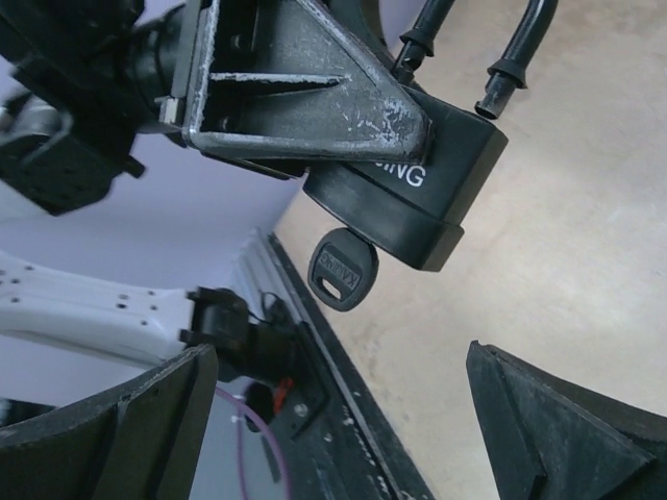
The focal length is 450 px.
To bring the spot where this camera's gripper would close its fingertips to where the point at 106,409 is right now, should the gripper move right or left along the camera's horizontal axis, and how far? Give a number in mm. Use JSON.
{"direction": "left", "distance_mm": 44}

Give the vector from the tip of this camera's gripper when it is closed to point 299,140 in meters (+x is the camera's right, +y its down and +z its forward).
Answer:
(-0.014, -0.063, -0.003)

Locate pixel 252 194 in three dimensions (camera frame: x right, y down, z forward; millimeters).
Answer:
(-134, -93, 762)

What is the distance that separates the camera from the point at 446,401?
1.255ft

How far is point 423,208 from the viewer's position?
13.4cm

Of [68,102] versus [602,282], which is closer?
[68,102]

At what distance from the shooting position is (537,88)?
0.44m

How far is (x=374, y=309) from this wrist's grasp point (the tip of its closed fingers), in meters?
0.35

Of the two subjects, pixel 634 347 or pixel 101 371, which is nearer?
pixel 634 347

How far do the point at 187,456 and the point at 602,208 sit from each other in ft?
1.13

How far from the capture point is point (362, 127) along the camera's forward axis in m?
0.14

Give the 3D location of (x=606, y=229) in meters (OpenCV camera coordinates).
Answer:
(0.206, -0.015, 0.334)

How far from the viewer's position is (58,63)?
0.697ft

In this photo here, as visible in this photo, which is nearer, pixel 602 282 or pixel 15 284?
pixel 602 282

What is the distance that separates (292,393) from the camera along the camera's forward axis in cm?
53.6

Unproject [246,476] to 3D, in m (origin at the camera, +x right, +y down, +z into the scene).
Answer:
(-0.106, 0.276, 0.547)

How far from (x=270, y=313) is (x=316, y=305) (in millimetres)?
86

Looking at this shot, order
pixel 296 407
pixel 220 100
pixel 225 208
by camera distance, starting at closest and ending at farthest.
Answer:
1. pixel 220 100
2. pixel 296 407
3. pixel 225 208

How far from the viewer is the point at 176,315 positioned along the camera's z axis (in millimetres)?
472

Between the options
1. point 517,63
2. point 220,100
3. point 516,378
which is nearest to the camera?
point 516,378

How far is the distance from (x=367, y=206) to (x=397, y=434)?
0.33m

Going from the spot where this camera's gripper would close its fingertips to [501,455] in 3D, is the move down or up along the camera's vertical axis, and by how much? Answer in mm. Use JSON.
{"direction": "down", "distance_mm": 24}

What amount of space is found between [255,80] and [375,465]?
0.37 meters

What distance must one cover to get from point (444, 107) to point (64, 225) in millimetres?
710

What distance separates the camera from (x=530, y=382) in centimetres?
9.5

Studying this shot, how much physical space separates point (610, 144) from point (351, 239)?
12.09 inches

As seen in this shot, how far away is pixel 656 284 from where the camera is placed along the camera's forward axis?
0.964 feet
